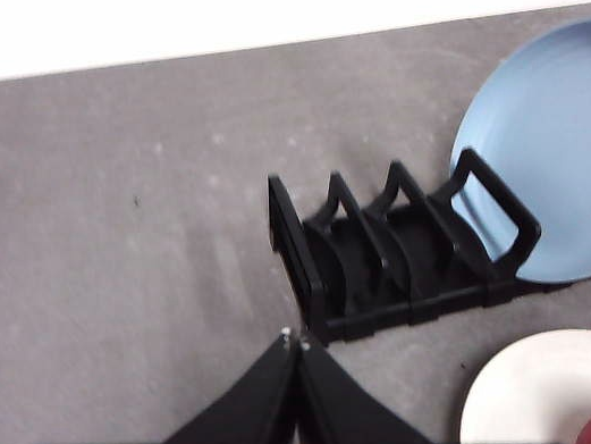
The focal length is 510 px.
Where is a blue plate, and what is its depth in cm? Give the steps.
Position in the image: (557, 119)
Edge pixels: (550, 33), (550, 282)
Size in the image = 282 - 33 = 249 px
Physical size: about 19.9 cm
Depth = focal length * physical size / size in the image = 510 * 19.9 / 249 = 40.8 cm
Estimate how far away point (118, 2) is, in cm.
63.0
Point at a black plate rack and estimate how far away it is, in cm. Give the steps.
Position in the image: (386, 265)
Edge pixels: (284, 264), (523, 206)
Size in the image = sqrt((523 - 284)^2 + (264 - 206)^2) = 246 px
Physical size: about 18.7 cm
Depth = focal length * physical size / size in the image = 510 * 18.7 / 246 = 38.8 cm
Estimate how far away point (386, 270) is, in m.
0.36
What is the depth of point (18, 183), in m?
0.53
